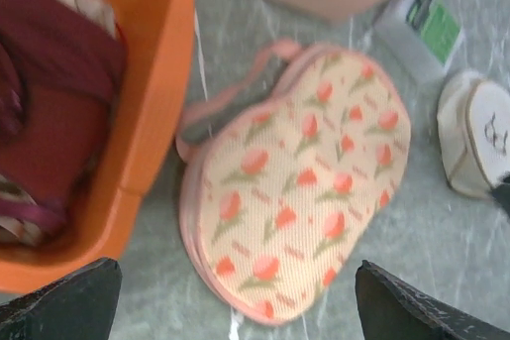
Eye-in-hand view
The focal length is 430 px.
Q1. what's the side-to-side gap from the fingers to the bag at x=235, y=268
Report lengths in mm. A rough figure will do. Digits only. Count left as positive.
A1. +12

Q2. What's the range from the camera to the bag at x=235, y=268, in mm? A rough figure will do. Digits only.
A2. 388

